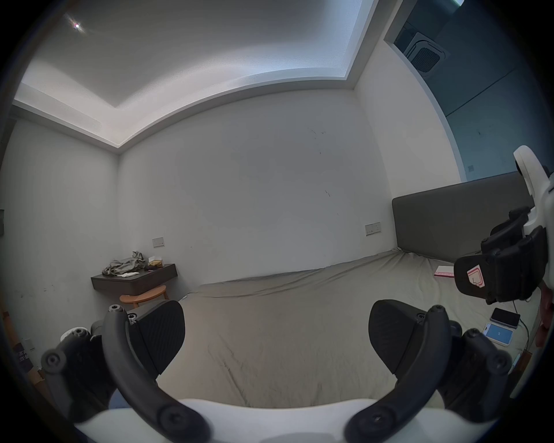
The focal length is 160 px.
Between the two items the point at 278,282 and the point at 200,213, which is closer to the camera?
the point at 278,282

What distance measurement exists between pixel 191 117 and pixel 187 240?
1.39m

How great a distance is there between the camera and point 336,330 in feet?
1.80

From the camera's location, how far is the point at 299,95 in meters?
1.42

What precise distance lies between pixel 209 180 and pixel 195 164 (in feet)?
0.82

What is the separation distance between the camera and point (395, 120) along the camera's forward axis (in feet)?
3.28

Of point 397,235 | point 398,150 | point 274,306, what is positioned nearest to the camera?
point 274,306

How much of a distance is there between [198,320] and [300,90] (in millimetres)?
2242

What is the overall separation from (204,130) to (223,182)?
66.8 cm

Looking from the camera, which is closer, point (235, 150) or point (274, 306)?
point (274, 306)

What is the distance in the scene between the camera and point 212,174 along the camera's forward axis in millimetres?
1456

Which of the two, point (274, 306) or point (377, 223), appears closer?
point (274, 306)

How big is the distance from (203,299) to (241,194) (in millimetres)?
950

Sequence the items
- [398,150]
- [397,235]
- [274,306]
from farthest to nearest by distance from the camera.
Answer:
[397,235]
[398,150]
[274,306]

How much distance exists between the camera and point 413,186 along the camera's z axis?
1.04m

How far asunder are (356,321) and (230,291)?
3.155 ft

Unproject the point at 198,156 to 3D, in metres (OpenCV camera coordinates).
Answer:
(-0.804, -0.670, 1.463)

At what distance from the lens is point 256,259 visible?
4.721ft

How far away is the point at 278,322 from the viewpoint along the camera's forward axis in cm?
69.9

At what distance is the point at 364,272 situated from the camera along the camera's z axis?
41.50 inches

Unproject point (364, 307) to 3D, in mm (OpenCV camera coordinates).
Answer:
(421, 413, 649)

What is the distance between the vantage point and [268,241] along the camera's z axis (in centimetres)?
143.5

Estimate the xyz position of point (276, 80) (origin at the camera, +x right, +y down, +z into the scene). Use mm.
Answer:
(-7, -1473, 1279)
